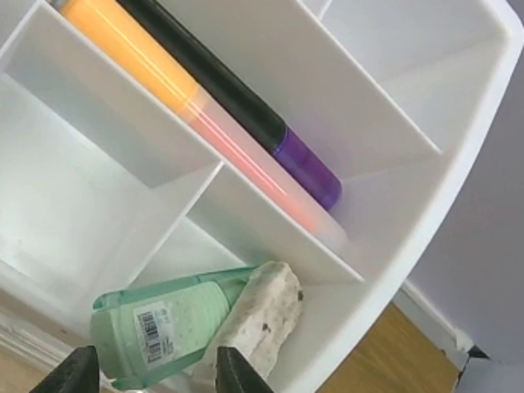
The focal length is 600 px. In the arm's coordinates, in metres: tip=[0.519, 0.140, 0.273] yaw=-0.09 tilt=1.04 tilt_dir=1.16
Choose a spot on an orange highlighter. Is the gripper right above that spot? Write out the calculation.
Orange highlighter: at (92, 9)
Where the gripper would land: (142, 359)
Gap right in the picture ≈ -0.015 m
Gap up in the picture ≈ 0.090 m
Picture right, in the arm's axes = (cos(yaw), sin(yaw)) = (cos(-0.09), sin(-0.09)) = (0.996, -0.090)
Picture up, in the arm's axes = (-sin(yaw), cos(yaw)) = (0.090, 0.996)
Move = gap right · picture right + gap up · picture up = -0.015 · (0.996, -0.090) + 0.090 · (0.090, 0.996) = (-0.007, 0.091) m
Target = tip + move = (0.519, 0.140) + (-0.007, 0.091) = (0.512, 0.231) m
Length of the move = √((-0.007)² + 0.091²) = 0.091 m
Lined up (within 0.02 m)? 0.091 ≥ 0.02, so no
